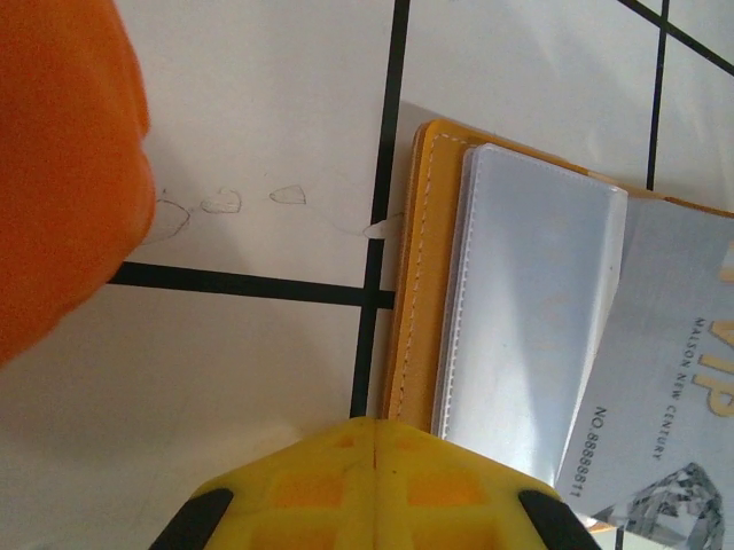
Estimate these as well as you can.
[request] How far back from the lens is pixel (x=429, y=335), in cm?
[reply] It's 10.0 centimeters away.
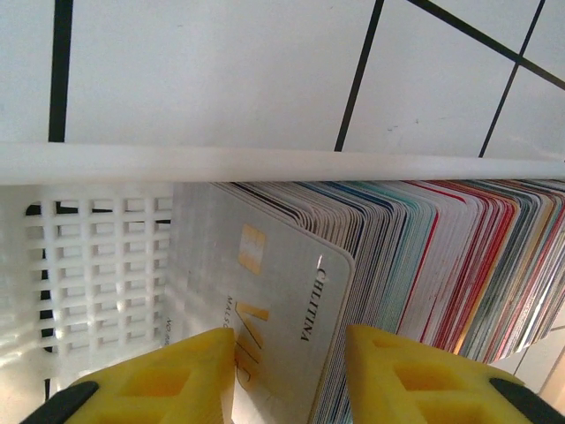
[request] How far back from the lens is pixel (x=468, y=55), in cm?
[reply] It's 16.1 centimeters away.
